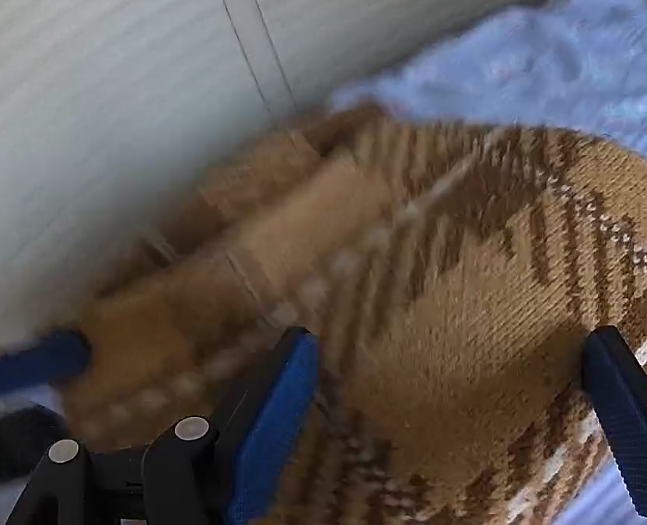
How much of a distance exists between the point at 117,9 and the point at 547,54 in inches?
24.37

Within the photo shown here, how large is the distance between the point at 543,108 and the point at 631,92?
0.071 m

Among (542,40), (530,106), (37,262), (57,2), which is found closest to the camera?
(530,106)

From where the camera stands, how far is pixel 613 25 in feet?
1.106

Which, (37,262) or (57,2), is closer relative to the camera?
(57,2)

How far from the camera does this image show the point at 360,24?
2.698ft

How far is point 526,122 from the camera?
11.48 inches

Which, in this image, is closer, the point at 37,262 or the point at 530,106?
the point at 530,106

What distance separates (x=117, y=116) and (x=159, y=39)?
0.457ft

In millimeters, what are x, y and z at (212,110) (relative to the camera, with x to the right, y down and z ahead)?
(-203, -254, 795)

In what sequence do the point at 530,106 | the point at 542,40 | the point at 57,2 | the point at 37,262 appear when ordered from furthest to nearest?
1. the point at 37,262
2. the point at 57,2
3. the point at 542,40
4. the point at 530,106

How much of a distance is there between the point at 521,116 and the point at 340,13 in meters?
0.617

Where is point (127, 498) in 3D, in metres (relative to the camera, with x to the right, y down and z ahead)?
(-0.040, 0.046, 0.080)

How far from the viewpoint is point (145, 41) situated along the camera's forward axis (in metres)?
0.667

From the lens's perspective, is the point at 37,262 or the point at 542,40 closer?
the point at 542,40

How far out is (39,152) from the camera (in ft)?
2.228

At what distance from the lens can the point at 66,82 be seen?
0.640 metres

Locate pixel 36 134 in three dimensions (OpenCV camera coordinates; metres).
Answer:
(-0.481, -0.180, 0.661)

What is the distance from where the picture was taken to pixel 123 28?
636mm

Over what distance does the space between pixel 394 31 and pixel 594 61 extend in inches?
24.75

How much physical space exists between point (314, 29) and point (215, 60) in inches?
7.43

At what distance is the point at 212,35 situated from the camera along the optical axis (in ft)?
2.338

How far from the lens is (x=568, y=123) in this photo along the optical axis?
0.275 meters
